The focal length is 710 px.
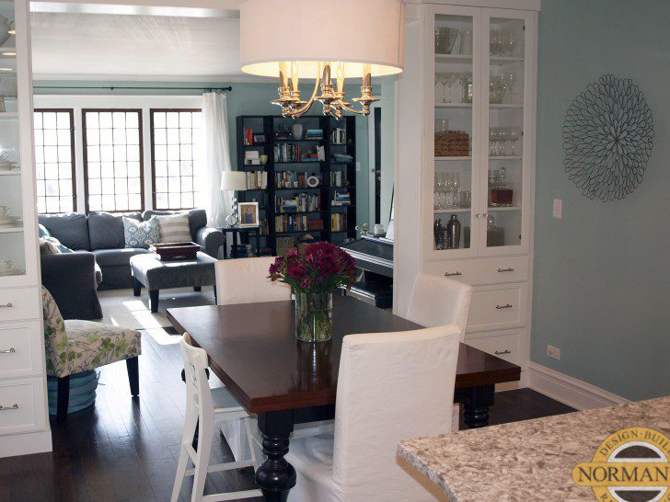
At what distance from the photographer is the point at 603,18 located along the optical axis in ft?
13.2

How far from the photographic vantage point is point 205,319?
327 centimetres

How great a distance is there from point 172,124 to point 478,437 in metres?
8.17

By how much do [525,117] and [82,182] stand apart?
20.1 feet

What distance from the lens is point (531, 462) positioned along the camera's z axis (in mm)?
1506

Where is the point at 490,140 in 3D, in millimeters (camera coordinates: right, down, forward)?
(952, -686, 4477)

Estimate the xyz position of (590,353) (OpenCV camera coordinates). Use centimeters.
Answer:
(147, 59, 426)

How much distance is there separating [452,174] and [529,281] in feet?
2.88

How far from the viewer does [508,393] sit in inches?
181

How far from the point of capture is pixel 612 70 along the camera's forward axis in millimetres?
3988

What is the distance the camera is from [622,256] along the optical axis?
401 cm

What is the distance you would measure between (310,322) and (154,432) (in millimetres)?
1546

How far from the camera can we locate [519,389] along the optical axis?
4675 millimetres

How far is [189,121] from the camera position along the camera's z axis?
9.24 m

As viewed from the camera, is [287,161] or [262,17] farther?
[287,161]

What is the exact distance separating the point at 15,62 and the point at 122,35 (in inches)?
107

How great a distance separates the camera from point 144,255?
7.96m

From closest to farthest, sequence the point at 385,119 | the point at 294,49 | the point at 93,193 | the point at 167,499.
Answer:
the point at 294,49, the point at 167,499, the point at 385,119, the point at 93,193

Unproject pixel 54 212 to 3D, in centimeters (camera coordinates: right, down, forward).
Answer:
(-351, -48, 870)

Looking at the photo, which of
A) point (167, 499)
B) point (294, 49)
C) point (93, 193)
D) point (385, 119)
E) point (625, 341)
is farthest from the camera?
point (93, 193)

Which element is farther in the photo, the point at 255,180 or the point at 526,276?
the point at 255,180

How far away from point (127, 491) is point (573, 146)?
3.07 metres

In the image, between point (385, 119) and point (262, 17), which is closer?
point (262, 17)
